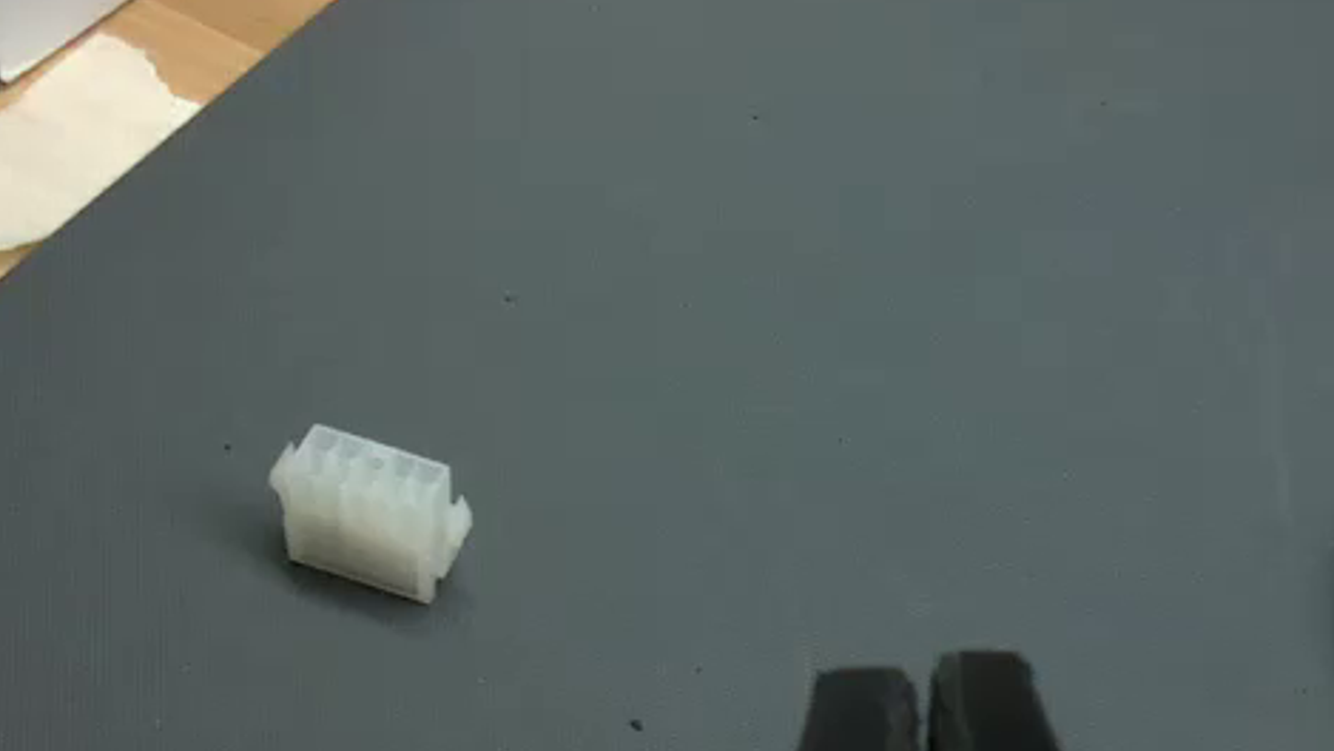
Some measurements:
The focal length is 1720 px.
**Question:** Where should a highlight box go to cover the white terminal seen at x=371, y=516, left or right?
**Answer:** left

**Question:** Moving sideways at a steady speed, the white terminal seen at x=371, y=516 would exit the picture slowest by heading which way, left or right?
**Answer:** right

